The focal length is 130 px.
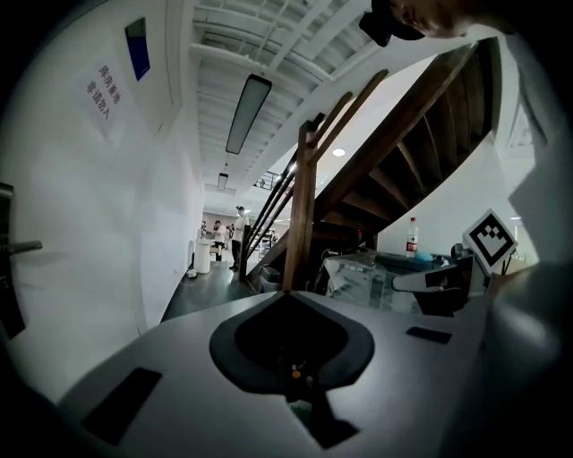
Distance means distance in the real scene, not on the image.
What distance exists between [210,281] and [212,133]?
275.4 cm

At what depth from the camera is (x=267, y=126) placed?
1.604 metres

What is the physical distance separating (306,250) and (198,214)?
3837 mm

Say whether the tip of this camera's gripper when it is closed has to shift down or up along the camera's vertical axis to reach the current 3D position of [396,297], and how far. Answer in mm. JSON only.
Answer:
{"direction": "down", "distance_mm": 253}

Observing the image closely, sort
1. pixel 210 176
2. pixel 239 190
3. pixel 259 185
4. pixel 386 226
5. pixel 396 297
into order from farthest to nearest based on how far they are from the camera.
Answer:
pixel 259 185
pixel 239 190
pixel 210 176
pixel 386 226
pixel 396 297

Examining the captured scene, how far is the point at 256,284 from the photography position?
2.235m

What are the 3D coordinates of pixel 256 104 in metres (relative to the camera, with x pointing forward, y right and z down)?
(0.935, -0.239, -1.066)

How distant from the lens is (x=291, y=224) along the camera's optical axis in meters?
1.205

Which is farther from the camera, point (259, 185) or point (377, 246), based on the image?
point (259, 185)

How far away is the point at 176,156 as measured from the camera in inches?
44.55

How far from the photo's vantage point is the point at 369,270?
571mm

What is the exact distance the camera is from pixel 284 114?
4.535 feet

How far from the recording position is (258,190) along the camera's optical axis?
15.848 ft

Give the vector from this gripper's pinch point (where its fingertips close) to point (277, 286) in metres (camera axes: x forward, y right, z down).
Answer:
(1.240, -0.071, 0.586)

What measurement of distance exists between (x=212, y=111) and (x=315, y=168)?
1.508 m

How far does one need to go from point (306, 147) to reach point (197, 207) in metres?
3.429

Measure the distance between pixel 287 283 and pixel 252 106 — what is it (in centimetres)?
159.5

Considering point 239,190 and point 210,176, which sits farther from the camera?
point 239,190

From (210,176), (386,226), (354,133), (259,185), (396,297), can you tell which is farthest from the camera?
(259,185)

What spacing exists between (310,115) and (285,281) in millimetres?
1652

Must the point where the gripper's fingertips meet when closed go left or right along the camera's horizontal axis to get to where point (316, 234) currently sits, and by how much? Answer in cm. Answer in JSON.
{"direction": "right", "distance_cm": 34.6}

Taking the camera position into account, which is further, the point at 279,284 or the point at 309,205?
the point at 279,284

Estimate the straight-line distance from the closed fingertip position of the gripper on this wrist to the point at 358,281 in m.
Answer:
0.650

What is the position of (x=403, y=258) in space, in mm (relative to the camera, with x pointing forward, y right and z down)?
(533, 589, 164)

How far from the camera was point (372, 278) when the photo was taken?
54.7 cm

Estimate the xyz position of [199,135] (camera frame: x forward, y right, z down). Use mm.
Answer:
(1744, -1371, -1470)

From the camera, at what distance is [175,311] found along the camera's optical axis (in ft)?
4.159
